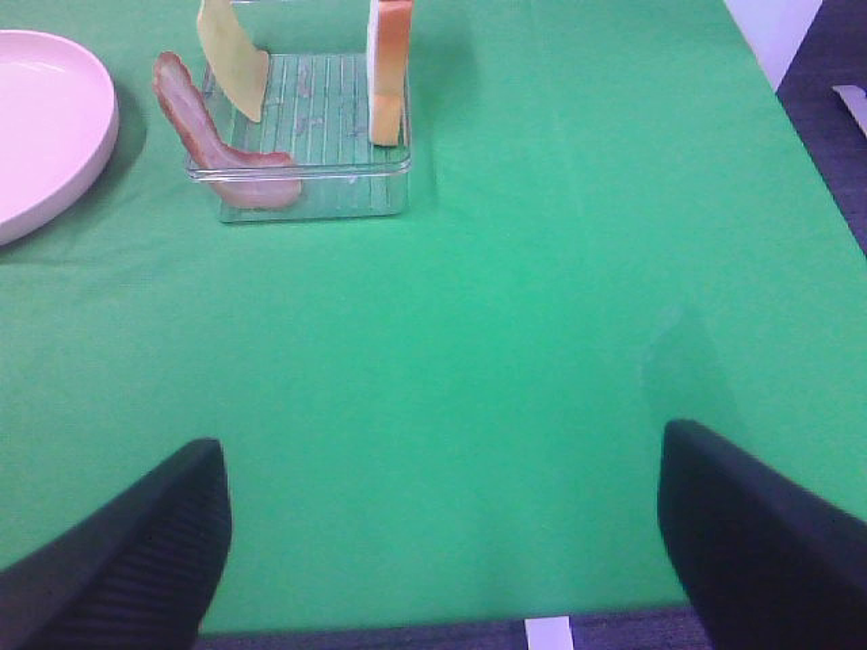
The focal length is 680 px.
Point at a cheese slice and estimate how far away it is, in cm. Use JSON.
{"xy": [389, 20], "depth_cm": 38.7}
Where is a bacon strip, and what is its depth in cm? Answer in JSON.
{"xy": [182, 102], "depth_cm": 39.1}
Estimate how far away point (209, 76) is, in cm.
46.6
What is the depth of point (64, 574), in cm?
7.7
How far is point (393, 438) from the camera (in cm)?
35.5
